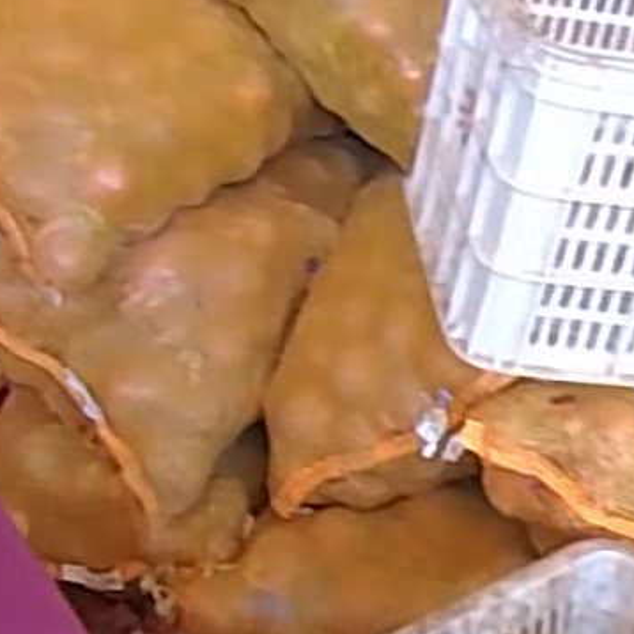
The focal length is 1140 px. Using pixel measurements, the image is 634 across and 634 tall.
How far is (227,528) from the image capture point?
4.035 ft

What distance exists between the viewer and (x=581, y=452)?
0.98 m

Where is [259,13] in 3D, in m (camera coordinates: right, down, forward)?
(-0.067, -0.355, 1.298)

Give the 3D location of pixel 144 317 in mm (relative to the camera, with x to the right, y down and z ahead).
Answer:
(-183, 0, 1201)

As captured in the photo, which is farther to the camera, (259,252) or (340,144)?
(340,144)

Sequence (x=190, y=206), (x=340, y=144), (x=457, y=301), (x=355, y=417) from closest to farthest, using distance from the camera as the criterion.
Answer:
(x=457, y=301), (x=355, y=417), (x=190, y=206), (x=340, y=144)

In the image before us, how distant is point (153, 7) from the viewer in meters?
1.25

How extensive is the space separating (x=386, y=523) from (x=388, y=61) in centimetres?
49.5

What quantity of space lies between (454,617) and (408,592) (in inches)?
11.85

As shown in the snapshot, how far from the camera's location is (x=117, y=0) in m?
1.24

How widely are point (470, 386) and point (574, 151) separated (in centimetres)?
30.0

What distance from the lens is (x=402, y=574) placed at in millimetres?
1179

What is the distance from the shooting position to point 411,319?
1111 mm

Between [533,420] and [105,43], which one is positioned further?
[105,43]

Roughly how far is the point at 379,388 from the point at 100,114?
396 mm

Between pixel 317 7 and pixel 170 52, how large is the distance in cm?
17.2

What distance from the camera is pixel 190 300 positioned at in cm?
120.8

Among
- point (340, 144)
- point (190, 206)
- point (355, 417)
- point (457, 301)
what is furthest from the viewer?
point (340, 144)

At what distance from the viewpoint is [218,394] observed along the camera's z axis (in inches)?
47.70

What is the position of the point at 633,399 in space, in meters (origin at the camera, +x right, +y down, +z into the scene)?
(0.272, 0.069, 1.001)

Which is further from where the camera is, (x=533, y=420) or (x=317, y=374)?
(x=317, y=374)

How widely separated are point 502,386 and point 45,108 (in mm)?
531

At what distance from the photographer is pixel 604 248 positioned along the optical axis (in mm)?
888
